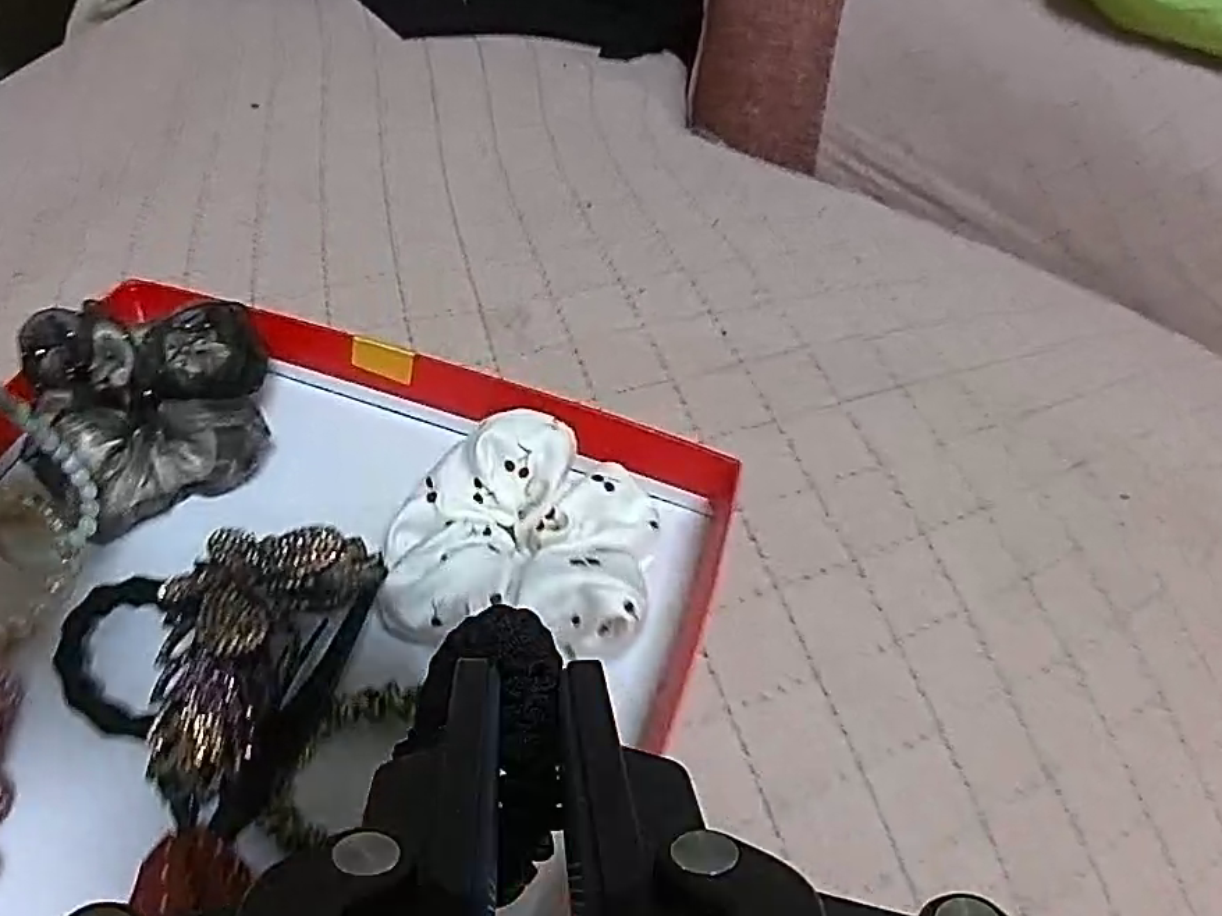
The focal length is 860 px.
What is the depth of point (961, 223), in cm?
46.9
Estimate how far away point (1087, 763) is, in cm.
22.9
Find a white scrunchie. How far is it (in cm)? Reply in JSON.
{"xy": [494, 522], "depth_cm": 25.4}
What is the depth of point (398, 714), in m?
0.233
